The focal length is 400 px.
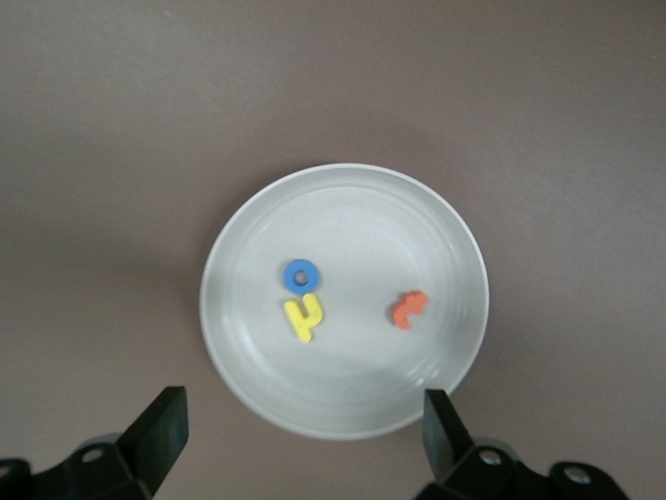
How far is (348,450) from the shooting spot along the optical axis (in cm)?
32.7

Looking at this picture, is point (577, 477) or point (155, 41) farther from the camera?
point (155, 41)

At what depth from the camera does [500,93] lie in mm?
280

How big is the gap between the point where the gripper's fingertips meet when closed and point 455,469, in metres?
0.075

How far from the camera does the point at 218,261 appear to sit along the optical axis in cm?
27.2

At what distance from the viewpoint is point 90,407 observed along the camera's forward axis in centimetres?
31.0

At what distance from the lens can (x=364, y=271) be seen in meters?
0.295

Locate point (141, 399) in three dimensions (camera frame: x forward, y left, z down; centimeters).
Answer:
(31.1, 15.1, 11.5)

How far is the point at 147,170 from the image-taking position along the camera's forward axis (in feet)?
0.913

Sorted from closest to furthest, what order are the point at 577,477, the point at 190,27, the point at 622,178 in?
1. the point at 577,477
2. the point at 190,27
3. the point at 622,178

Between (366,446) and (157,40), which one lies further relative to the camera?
(366,446)

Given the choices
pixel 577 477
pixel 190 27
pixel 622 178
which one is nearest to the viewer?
pixel 577 477

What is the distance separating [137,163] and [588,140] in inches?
12.62

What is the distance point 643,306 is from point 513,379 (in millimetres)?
117

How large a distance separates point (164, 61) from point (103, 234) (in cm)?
12.7

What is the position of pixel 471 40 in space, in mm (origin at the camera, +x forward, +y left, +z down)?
(272, -93, -144)

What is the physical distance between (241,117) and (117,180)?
98mm

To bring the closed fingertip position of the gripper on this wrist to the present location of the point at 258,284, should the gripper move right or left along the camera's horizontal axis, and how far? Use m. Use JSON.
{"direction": "left", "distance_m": 0.045}

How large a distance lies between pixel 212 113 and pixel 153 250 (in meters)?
0.106

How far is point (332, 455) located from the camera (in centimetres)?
32.7

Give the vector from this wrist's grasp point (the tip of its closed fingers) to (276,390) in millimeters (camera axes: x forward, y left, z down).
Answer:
(139, 34, 45)

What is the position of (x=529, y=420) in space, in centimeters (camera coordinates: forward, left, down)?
(32.9, -16.0, 13.9)

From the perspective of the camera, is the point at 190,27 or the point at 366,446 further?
the point at 366,446

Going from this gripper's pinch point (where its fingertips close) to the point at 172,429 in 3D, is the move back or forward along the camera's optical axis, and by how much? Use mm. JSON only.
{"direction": "back", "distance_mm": 28}

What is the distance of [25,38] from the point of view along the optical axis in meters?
0.259

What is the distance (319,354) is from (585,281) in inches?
8.35

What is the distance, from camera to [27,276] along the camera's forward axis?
28.8cm
